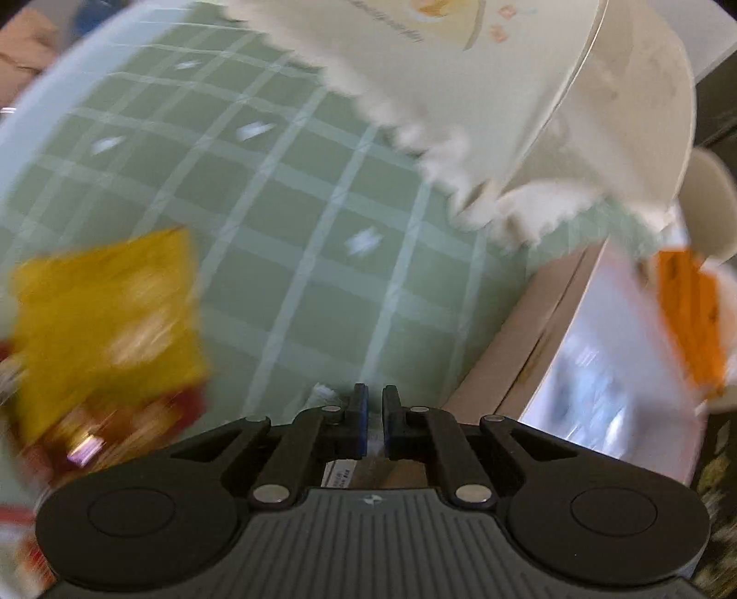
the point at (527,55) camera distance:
18 cm.
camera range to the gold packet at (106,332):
11 cm.
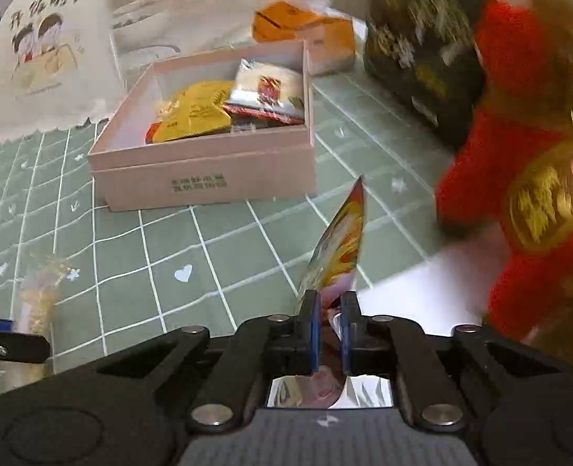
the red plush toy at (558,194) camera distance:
17 cm.
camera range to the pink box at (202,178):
32 cm.
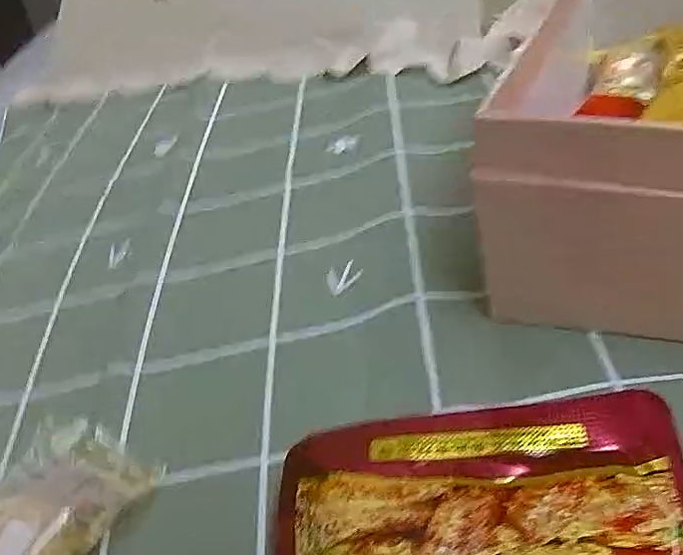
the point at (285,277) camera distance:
26 cm.
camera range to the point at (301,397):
21 cm.
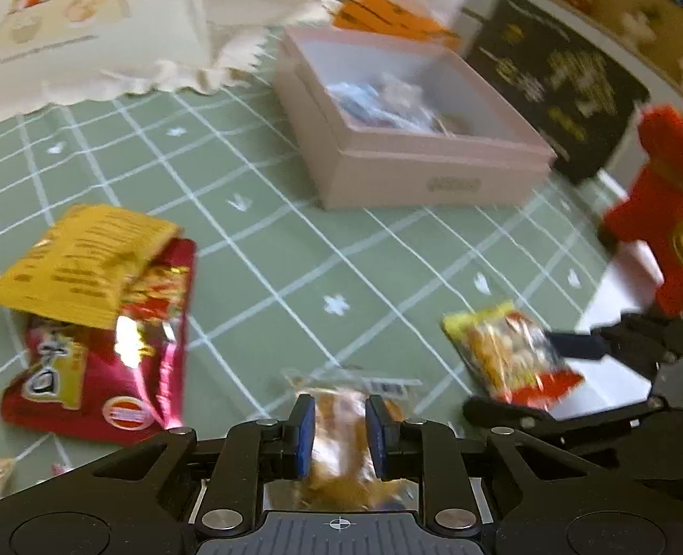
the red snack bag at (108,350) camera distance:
16 cm.
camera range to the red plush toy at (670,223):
29 cm.
